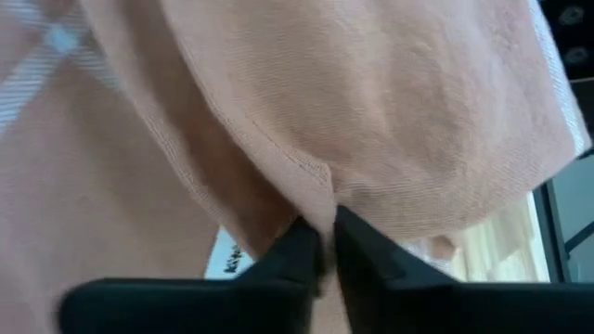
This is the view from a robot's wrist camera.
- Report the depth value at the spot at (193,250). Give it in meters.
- 0.112 m.
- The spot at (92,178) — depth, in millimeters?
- 98 mm.
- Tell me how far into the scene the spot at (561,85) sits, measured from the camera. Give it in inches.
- 4.2 in.
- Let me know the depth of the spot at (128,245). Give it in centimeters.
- 10.4 cm.
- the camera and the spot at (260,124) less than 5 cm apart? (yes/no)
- No.
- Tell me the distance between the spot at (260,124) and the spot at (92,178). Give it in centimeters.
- 5.9 cm.
